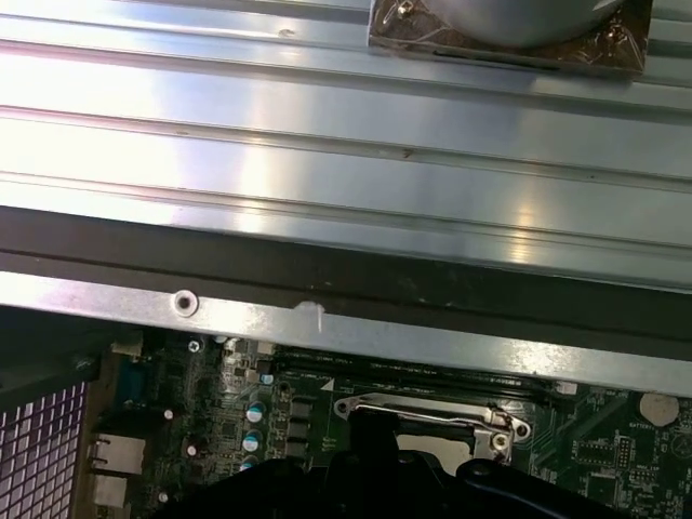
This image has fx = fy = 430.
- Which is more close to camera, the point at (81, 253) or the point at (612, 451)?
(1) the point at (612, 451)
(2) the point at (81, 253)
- (2)
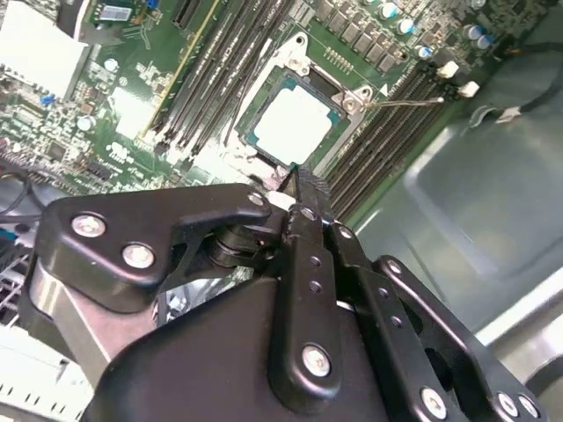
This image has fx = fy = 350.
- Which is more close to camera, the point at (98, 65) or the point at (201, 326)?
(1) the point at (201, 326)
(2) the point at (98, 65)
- (1)
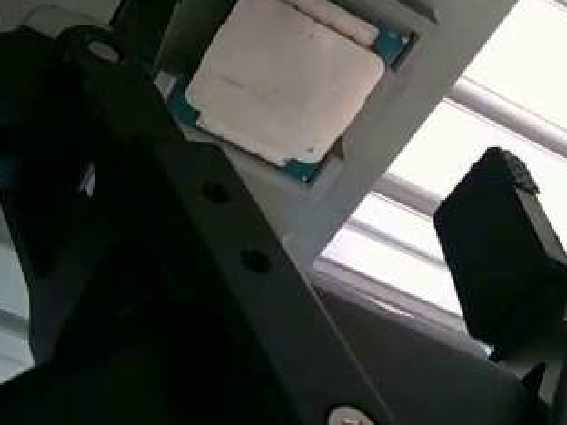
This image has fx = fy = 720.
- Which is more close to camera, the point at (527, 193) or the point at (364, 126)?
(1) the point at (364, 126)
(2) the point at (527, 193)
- (2)
